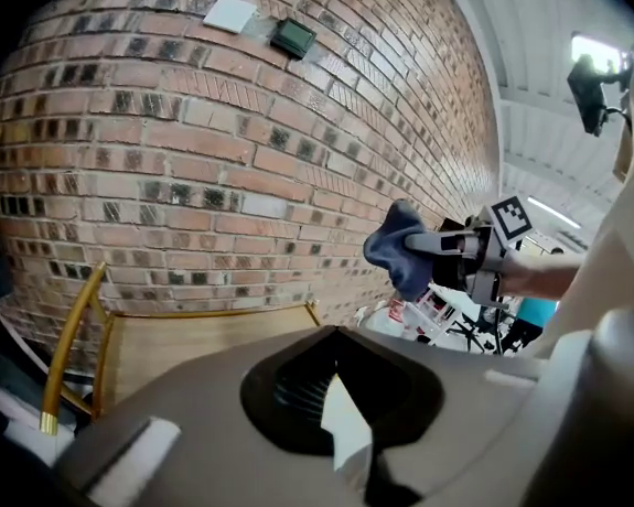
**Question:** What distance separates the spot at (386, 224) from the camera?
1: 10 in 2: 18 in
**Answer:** 1

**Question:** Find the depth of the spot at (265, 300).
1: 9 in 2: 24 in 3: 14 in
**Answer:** 2

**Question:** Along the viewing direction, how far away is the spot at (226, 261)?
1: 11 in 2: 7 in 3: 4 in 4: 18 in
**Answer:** 4

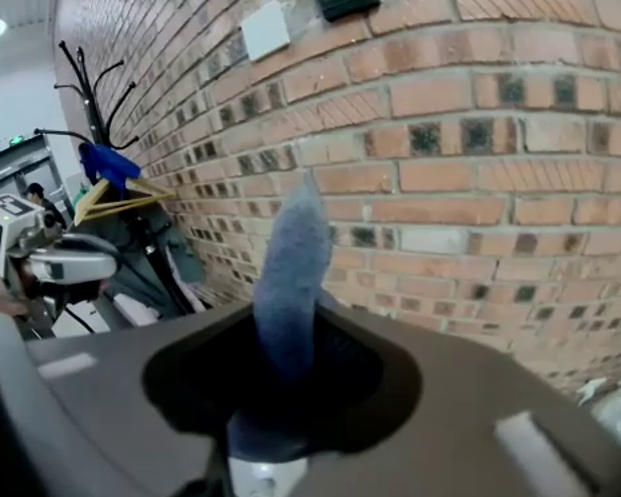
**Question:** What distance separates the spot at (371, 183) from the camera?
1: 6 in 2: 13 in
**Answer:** 2

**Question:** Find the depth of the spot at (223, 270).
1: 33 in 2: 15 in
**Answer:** 1

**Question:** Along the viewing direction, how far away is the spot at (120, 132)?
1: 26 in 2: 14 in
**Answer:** 1

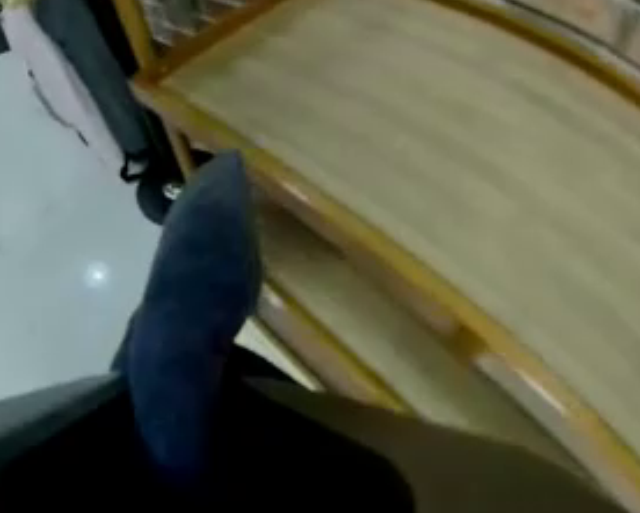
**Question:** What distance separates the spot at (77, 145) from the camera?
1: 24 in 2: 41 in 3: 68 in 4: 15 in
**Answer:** 2

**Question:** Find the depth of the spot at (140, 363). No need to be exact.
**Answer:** 3 in.

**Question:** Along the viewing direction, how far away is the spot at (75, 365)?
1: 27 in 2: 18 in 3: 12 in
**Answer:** 1

